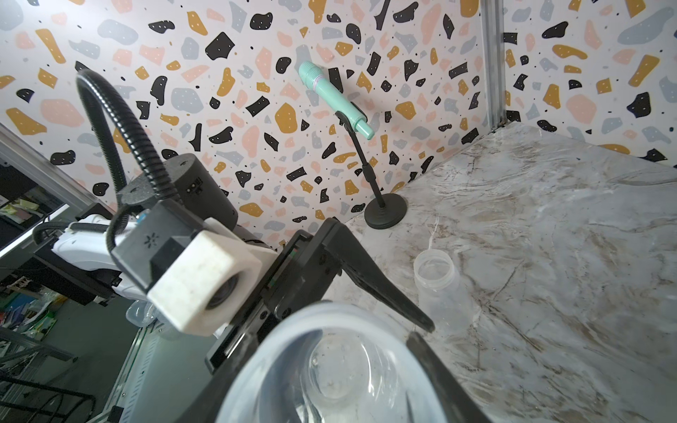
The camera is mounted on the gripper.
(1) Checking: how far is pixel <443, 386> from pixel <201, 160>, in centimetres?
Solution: Straight line: 64.8 centimetres.
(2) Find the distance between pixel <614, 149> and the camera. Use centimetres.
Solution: 48.8 centimetres, roughly.
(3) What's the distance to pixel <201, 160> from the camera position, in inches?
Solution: Roughly 23.0 inches from the viewpoint.
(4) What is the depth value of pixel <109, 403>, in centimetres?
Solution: Somewhere near 62.6 centimetres.
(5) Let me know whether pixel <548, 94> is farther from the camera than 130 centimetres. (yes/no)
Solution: no
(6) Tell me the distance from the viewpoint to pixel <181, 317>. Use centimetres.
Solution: Estimated at 8.2 centimetres.
